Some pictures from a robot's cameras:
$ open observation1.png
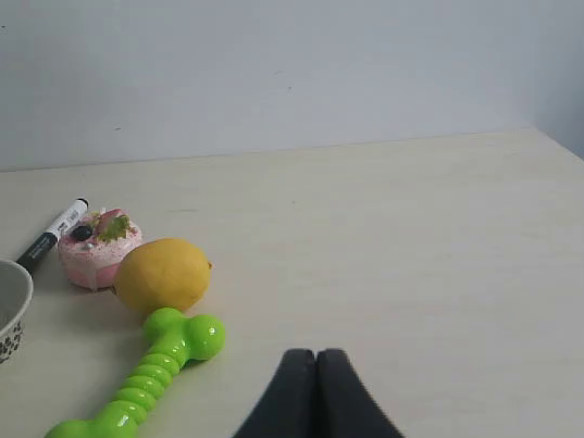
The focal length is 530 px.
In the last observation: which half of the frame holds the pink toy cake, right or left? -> left
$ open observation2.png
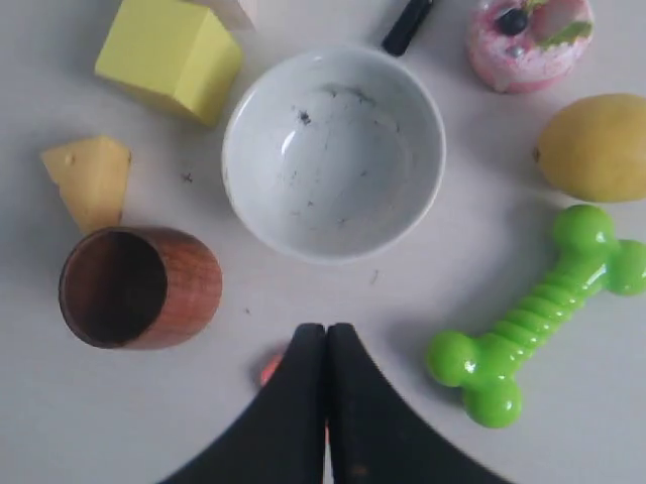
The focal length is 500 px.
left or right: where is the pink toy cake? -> right
